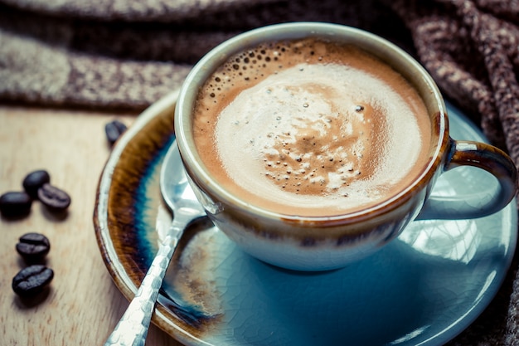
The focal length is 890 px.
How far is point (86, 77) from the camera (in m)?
0.330
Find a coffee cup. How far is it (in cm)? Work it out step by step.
Location: (322, 144)
Opposite edges: (175, 114), (516, 184)
Size in the image = sqrt((516 - 175)^2 + (184 - 114)^2) = 348 px
True size: about 9.6 cm
Depth = focal length * true size / size in the image = 890 * 9.6 / 348 = 24.6 cm
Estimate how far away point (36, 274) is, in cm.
26.5
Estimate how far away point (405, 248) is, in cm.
25.5
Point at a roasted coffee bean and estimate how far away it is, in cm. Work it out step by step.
Location: (31, 280)
Opposite edges: (12, 289), (52, 270)
Size in the image = sqrt((52 - 12)^2 + (289 - 270)^2) = 44 px
True size: about 1.3 cm
Depth = focal length * true size / size in the image = 890 * 1.3 / 44 = 26.3 cm
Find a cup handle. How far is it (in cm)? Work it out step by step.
Location: (465, 202)
Opposite edges: (416, 219), (506, 153)
Size in the image = sqrt((506 - 416)^2 + (219 - 153)^2) = 112 px
True size: about 3.0 cm
Depth = focal length * true size / size in the image = 890 * 3.0 / 112 = 23.8 cm
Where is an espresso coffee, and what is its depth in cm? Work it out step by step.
Location: (311, 128)
Opposite edges: (193, 118), (429, 139)
Size in the image = sqrt((429 - 193)^2 + (139 - 118)^2) = 237 px
True size: about 6.6 cm
Depth = focal length * true size / size in the image = 890 * 6.6 / 237 = 24.8 cm
